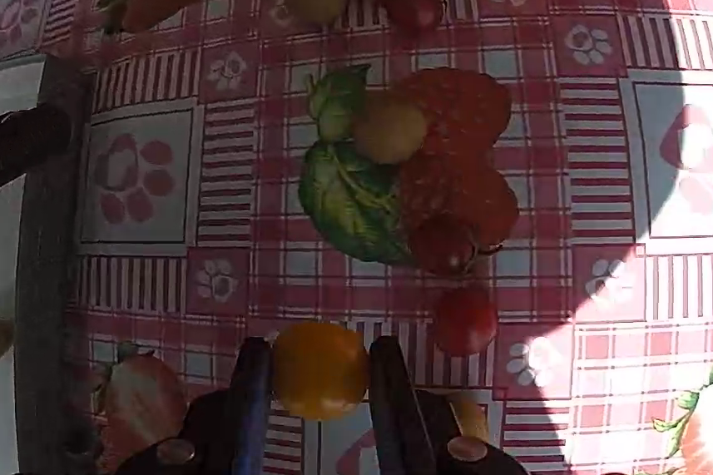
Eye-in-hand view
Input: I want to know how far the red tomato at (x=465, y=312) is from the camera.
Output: The red tomato at (x=465, y=312) sits about 16.4cm away.
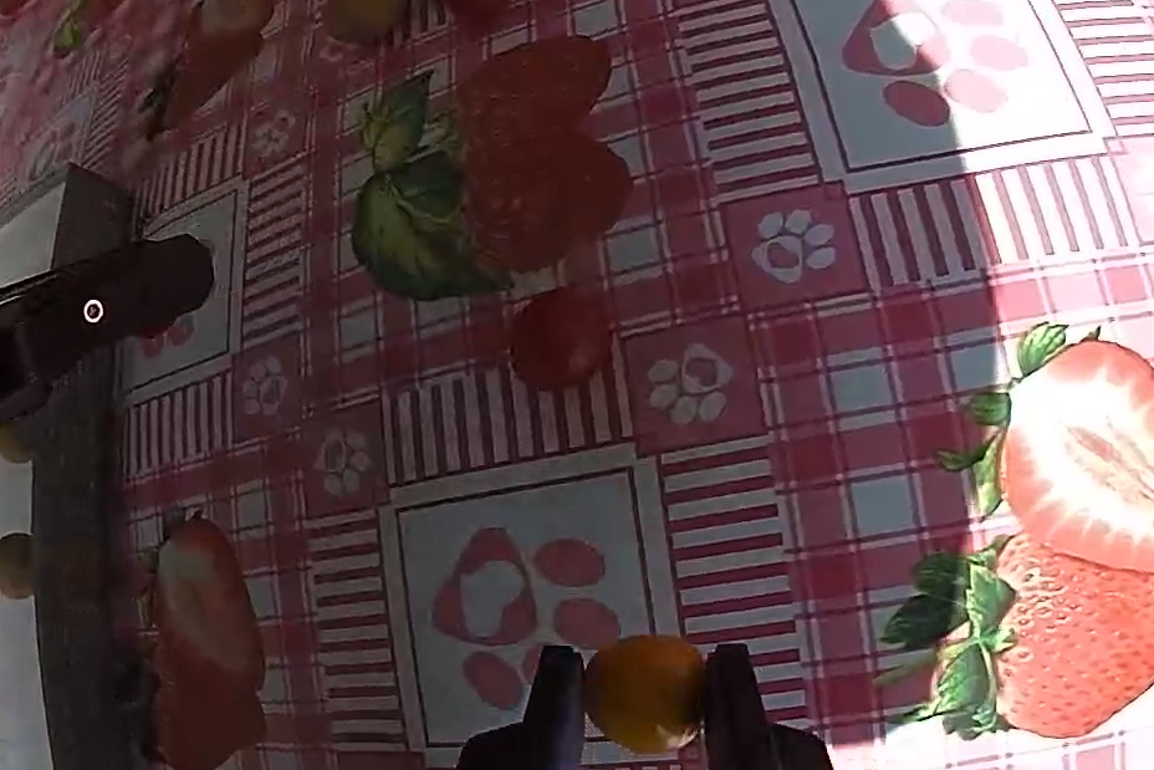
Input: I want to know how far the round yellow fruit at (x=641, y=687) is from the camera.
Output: The round yellow fruit at (x=641, y=687) sits about 11.3cm away.
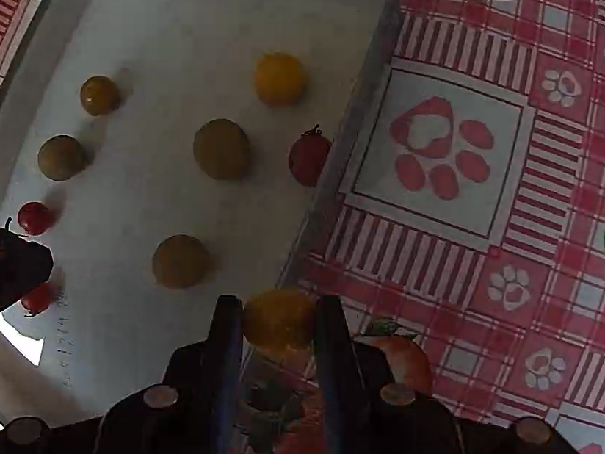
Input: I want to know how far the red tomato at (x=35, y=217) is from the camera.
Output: The red tomato at (x=35, y=217) sits about 23.2cm away.
